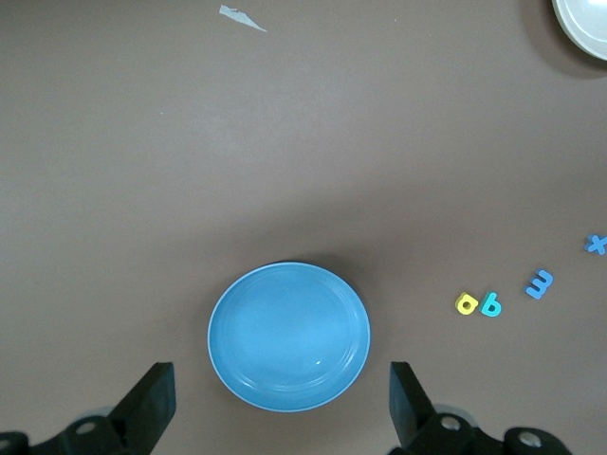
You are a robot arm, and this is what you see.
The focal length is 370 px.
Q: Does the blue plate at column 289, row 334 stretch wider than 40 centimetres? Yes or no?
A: No
